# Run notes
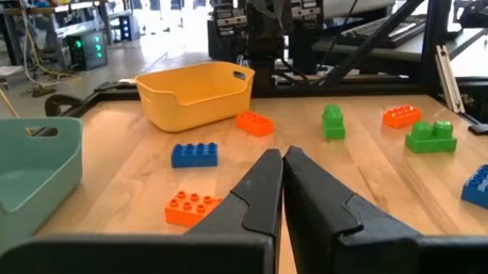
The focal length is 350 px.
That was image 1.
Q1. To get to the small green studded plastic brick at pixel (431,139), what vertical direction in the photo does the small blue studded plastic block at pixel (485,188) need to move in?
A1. up

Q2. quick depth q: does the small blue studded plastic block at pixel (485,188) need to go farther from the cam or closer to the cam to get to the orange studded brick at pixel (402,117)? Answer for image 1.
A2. farther

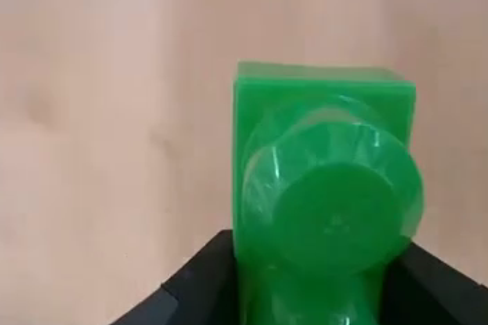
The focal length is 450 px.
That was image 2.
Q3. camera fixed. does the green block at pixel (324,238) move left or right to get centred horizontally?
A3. left

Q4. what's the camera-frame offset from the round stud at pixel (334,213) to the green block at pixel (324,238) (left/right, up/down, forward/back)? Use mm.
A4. 1 left, 4 down, 1 forward

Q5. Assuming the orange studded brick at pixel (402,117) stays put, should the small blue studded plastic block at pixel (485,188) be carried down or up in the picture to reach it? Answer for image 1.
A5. up

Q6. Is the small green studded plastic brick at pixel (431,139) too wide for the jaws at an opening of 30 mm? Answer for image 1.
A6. yes

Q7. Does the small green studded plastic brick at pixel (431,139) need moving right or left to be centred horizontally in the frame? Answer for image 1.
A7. left

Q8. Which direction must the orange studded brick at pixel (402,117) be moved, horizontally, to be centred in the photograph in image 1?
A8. left

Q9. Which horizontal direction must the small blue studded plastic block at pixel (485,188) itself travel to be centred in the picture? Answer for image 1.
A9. left

